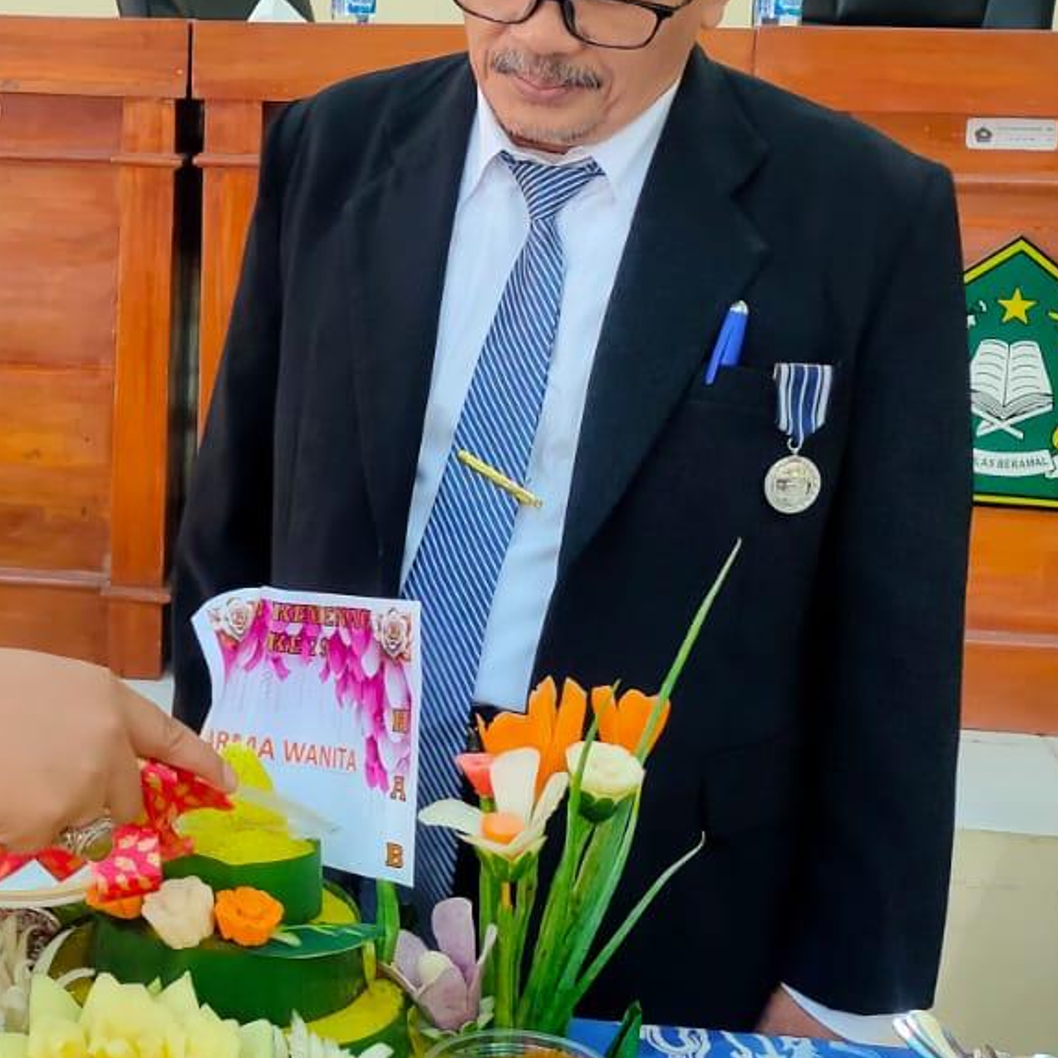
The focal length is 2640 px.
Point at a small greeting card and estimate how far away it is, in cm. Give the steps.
Position in the image: (325, 712)
Endpoints: (258, 590), (410, 874)
Span in the image = sqrt((410 - 258)^2 + (874 - 590)^2) = 322 px
Actual span ≈ 15.0 cm
Depth = focal length * actual span / span in the image = 2640 * 15.0 / 322 = 123.0 cm
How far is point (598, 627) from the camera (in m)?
1.719
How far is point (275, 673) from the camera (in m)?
1.250
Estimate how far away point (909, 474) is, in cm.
171.8
